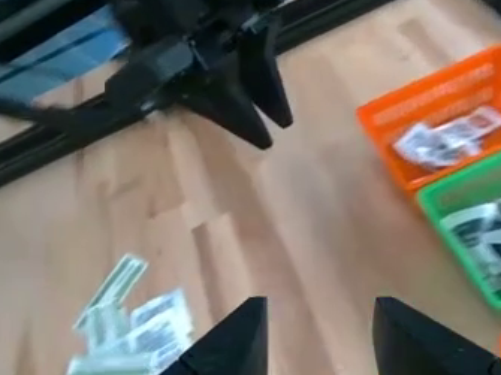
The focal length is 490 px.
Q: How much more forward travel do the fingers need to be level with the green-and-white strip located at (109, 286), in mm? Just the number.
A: 345
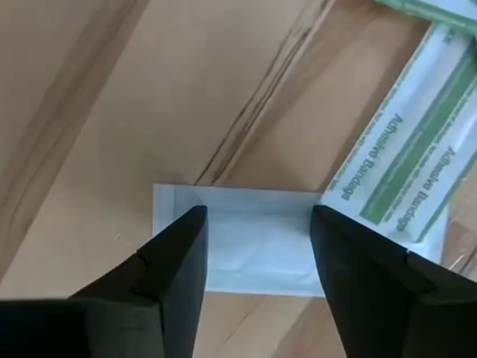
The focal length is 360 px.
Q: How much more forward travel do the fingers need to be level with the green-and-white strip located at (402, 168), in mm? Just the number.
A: 12
